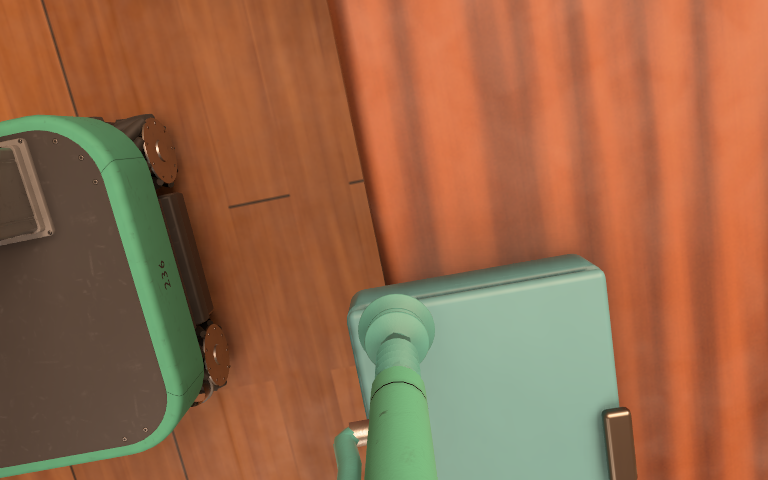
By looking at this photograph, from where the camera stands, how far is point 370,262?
1054mm

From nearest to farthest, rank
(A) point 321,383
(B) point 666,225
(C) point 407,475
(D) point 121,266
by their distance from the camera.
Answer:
1. (C) point 407,475
2. (B) point 666,225
3. (D) point 121,266
4. (A) point 321,383

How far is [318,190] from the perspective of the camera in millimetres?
1028

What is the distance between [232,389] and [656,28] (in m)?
1.037

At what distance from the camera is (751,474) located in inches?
13.27

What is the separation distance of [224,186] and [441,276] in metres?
0.807

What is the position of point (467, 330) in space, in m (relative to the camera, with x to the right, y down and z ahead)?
(0.044, 0.048, 0.279)

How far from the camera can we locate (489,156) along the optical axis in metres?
0.301

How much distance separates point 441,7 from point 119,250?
67.1 cm

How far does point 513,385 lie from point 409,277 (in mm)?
83

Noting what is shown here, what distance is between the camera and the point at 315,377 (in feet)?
3.619

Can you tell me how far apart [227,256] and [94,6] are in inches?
20.23

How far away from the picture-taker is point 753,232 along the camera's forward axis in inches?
12.09

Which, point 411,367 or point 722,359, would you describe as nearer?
point 411,367

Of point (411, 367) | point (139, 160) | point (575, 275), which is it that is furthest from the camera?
point (139, 160)

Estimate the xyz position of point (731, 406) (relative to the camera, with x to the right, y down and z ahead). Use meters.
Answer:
(0.214, 0.103, 0.328)

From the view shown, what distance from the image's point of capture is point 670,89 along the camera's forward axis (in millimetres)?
292

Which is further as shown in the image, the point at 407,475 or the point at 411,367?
the point at 411,367

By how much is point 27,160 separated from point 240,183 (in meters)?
0.355

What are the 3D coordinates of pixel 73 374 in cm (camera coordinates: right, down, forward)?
(-48.3, 20.9, 82.7)

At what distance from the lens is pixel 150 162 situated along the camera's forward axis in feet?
2.952

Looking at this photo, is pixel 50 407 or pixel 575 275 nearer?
pixel 575 275

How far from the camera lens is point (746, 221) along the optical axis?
0.306m
